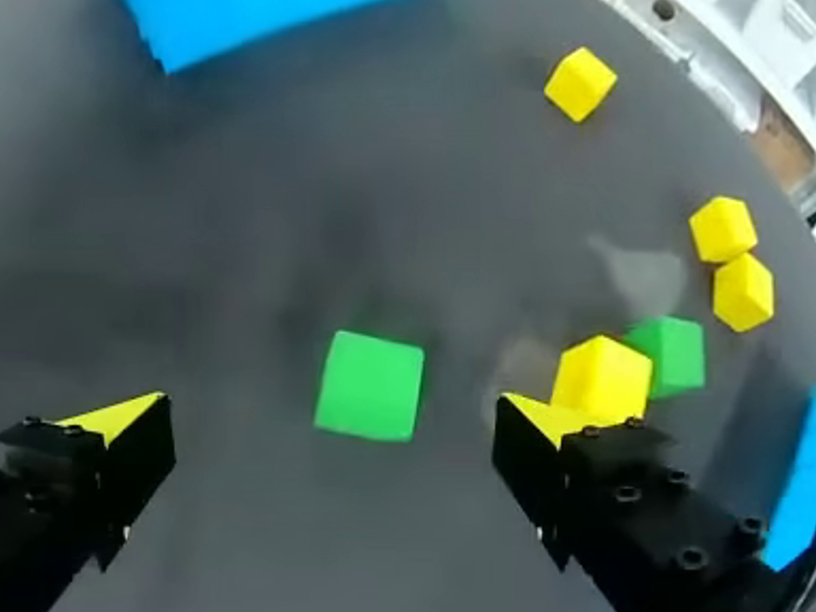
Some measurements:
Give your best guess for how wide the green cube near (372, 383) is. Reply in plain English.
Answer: Something like 30 mm.
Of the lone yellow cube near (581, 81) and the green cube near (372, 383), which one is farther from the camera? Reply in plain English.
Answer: the lone yellow cube
